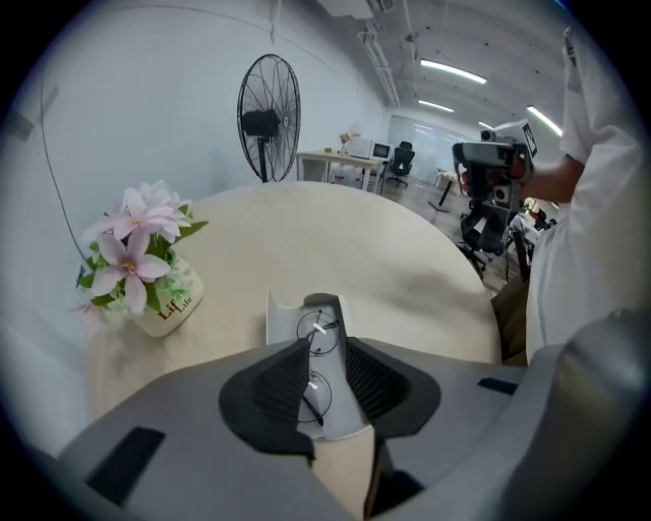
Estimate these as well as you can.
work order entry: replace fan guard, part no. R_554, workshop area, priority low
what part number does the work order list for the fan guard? R_554
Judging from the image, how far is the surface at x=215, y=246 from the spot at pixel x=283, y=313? 25.2 cm
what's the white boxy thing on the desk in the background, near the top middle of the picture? it looks like a microwave.
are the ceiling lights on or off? on
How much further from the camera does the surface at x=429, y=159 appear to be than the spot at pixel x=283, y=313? 387.1 cm
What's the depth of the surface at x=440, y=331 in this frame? 19.2 cm
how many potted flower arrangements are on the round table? just one
